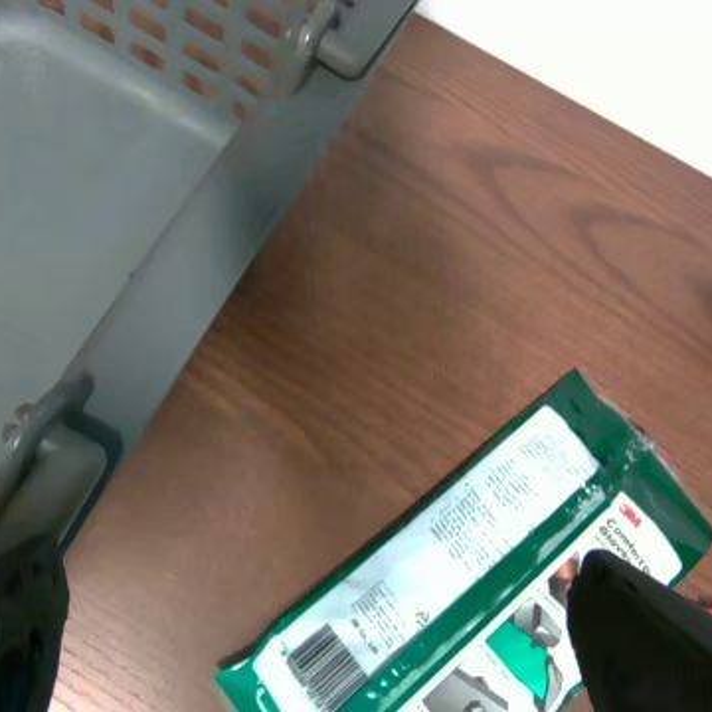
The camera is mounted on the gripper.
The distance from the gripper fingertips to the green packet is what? ~29.5 cm
